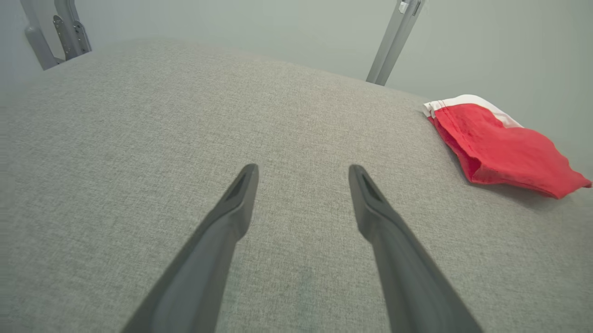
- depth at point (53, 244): 12.6 centimeters
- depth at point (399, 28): 60.9 centimeters
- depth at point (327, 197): 18.7 centimeters
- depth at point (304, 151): 21.9 centimeters
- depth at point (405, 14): 57.9 centimeters
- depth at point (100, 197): 15.1 centimeters
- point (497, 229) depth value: 19.9 centimeters
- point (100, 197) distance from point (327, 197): 16.7 centimeters
